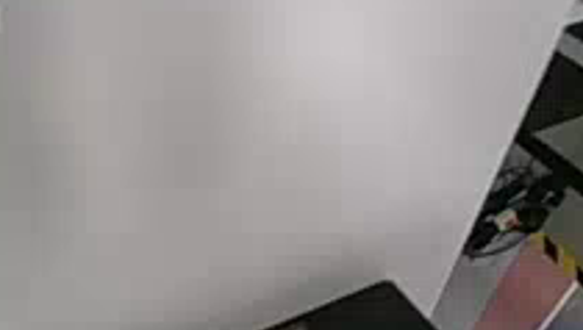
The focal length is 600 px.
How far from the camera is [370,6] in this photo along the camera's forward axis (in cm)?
38.3

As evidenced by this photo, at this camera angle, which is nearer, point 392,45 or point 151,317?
point 392,45

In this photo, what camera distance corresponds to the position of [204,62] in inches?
13.36

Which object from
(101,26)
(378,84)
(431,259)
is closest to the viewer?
(101,26)

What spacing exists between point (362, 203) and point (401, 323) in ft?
0.488

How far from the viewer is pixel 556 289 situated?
3.695 metres

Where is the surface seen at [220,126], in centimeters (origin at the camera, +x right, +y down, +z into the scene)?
(-4.5, -2.4, 37.8)

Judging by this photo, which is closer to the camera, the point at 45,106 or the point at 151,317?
the point at 45,106

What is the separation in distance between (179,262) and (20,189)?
0.147 metres

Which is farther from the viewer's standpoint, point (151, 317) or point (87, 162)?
point (151, 317)

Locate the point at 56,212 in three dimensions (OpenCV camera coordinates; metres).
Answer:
(-0.142, 0.028, 0.349)

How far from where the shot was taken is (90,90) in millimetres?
310

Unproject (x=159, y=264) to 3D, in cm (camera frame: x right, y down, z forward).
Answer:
(-9.7, 7.3, 43.1)

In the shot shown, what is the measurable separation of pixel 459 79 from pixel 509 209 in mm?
2064

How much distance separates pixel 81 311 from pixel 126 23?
0.226m

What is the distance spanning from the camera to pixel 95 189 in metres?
0.355

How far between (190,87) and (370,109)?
0.501ft

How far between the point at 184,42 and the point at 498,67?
278mm

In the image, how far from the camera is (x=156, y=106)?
13.45 inches

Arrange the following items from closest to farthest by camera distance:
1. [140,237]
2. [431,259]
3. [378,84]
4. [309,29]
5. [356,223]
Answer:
[309,29]
[140,237]
[378,84]
[356,223]
[431,259]

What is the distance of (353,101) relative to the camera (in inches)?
16.97

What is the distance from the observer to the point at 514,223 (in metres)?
2.494

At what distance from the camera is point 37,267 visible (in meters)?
0.368
